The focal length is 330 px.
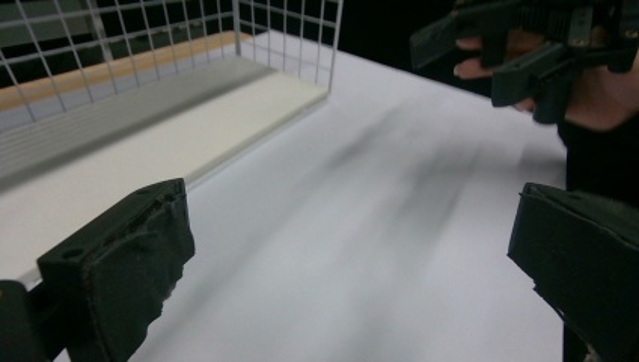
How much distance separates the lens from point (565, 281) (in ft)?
0.235

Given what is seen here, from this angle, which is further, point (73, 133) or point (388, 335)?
point (73, 133)

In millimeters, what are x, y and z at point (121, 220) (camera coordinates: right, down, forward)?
(-40, 8, 65)

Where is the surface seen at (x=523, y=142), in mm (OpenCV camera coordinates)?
(244, -46, 388)

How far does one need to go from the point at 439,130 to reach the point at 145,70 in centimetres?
36.6

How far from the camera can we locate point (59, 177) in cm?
24.3

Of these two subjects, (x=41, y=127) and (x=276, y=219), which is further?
(x=41, y=127)

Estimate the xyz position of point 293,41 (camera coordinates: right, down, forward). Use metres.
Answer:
(-0.048, -0.254, 0.592)

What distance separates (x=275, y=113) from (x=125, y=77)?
19.1cm

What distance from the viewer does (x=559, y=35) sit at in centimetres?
20.3

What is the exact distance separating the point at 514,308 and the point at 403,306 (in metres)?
0.076

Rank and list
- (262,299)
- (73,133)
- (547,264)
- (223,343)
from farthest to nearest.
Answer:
1. (73,133)
2. (262,299)
3. (223,343)
4. (547,264)

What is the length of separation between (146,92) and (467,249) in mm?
353

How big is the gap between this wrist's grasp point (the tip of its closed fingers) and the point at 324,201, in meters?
0.160

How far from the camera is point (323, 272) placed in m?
0.219

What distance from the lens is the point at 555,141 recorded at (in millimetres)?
400

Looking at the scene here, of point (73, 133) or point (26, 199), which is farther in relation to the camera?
point (73, 133)

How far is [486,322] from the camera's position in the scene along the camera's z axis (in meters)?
0.204

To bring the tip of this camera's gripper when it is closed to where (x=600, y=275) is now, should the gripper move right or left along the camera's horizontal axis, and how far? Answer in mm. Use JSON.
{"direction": "right", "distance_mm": 46}

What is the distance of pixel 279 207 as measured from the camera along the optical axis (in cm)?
26.2

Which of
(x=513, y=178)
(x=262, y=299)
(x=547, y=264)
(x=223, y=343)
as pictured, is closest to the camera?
(x=547, y=264)

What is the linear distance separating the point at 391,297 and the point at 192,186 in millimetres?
175

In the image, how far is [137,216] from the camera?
0.222ft

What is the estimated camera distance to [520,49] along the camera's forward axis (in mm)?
262

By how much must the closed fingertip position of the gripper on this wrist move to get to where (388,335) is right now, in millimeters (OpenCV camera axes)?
(30, 83, 77)

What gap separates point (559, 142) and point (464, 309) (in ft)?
1.005

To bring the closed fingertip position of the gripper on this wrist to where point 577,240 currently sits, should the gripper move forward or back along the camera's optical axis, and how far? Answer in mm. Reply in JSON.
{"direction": "back", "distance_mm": 45}
